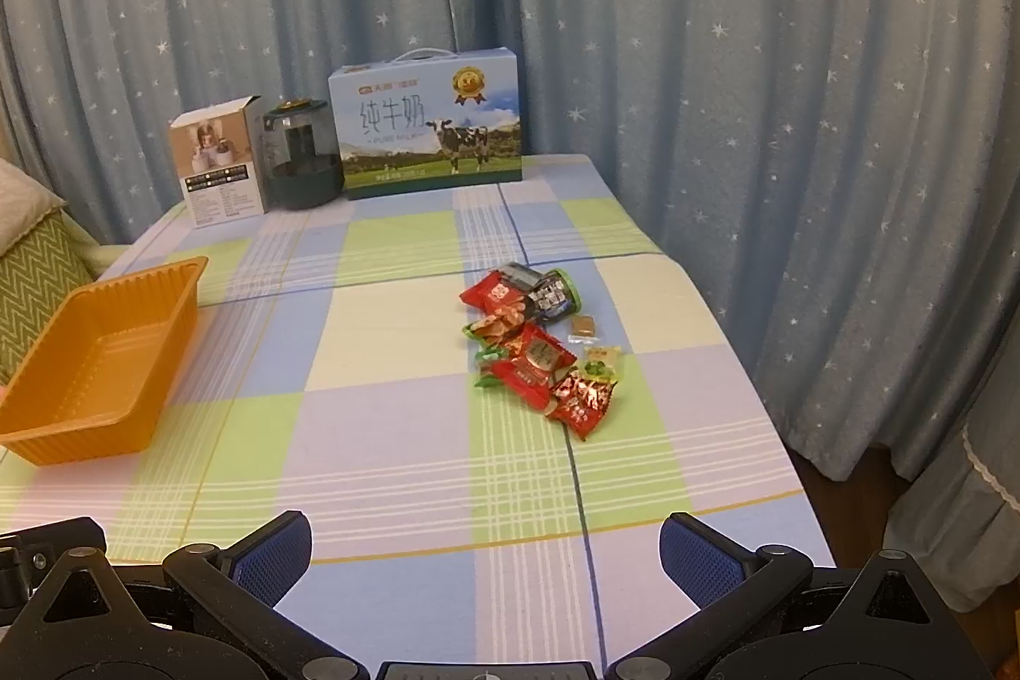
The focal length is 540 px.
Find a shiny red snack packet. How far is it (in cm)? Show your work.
Location: (584, 398)
Opposite edges: (556, 385), (604, 414)
Size in pixels = sqrt((604 - 556)**2 + (414 - 385)**2) = 56 px
Physical size ~ 4.6 cm
Depth = focal length * physical size / size in pixels = 540 * 4.6 / 56 = 44.4 cm
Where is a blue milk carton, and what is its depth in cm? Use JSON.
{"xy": [433, 121], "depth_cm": 72.2}
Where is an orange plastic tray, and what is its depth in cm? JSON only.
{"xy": [88, 392], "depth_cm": 47.9}
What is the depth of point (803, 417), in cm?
121.6
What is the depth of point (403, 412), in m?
0.44
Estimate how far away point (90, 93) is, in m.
0.99
